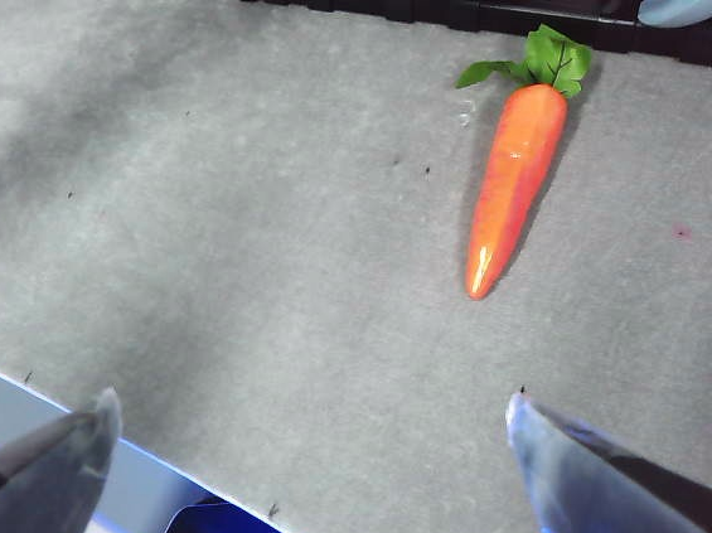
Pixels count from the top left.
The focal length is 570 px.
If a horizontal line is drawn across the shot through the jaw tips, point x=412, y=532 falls below it.
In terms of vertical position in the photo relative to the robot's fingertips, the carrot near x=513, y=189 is further up.
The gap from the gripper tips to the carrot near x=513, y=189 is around 0.258 m.
